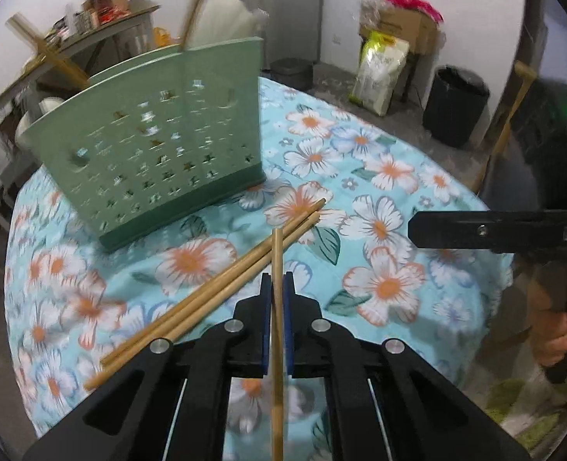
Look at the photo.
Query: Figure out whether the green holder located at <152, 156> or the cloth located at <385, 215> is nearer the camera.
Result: green holder
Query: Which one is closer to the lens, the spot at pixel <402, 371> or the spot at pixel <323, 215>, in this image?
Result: spot at pixel <402, 371>
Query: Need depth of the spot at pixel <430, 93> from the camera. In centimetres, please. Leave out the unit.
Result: 106.4
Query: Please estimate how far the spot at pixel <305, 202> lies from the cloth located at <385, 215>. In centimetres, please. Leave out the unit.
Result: 7.6
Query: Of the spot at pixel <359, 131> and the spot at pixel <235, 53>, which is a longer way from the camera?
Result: spot at pixel <359, 131>
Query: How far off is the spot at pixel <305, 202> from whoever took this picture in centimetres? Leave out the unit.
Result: 21.5
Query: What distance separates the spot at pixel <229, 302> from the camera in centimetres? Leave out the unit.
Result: 16.0
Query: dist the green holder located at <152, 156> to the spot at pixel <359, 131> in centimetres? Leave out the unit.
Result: 24.3
